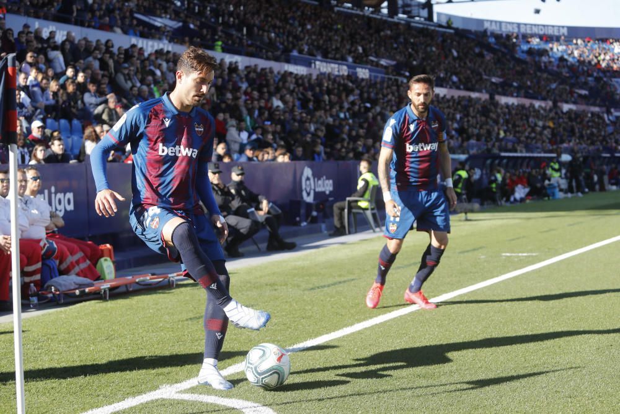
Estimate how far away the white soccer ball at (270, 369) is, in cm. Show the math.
Endpoints: (267, 343), (267, 390)
Actual span: about 28.7 cm
Span in the image = 390 - 343 = 47 px
Focal length: about 780 px
Depth = focal length * actual span / span in the image = 780 * 28.7 / 47 = 476.3 cm
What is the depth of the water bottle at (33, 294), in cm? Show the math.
Endpoints: (32, 283), (34, 307)
Actual span: about 27.8 cm
Span in the image = sqrt((34 - 32)^2 + (307 - 283)^2) = 24 px
Depth = focal length * actual span / span in the image = 780 * 27.8 / 24 = 903.5 cm
